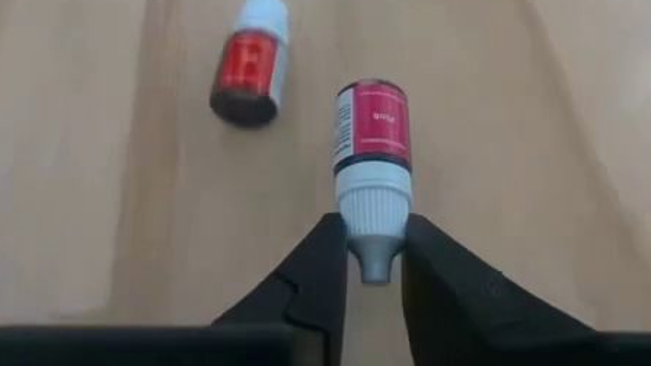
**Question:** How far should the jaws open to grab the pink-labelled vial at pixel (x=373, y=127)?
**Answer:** 1.6 cm

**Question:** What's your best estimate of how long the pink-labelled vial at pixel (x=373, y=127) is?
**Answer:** 4.6 cm

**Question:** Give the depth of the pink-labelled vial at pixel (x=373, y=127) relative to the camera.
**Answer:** 10.6 cm

